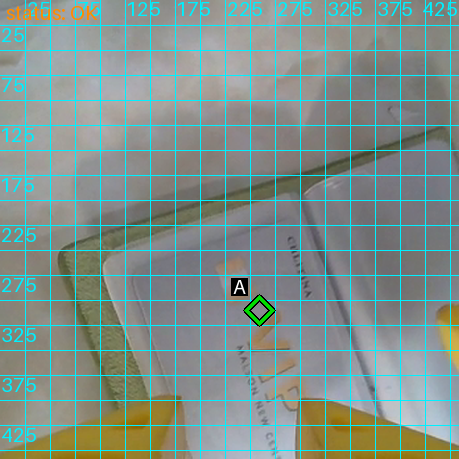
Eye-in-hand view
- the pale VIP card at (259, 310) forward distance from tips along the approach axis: 49mm.
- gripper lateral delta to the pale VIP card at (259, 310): 5mm right.
